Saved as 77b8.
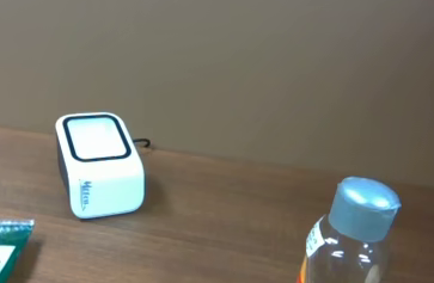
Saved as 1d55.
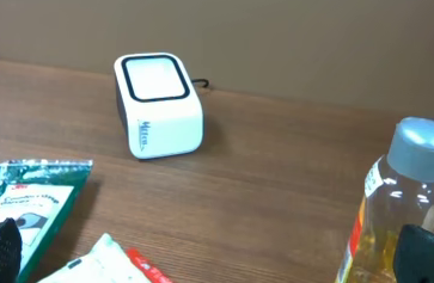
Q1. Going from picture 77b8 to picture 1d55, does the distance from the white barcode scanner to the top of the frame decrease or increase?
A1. Decrease.

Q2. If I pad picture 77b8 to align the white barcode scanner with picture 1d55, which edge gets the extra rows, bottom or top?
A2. Bottom.

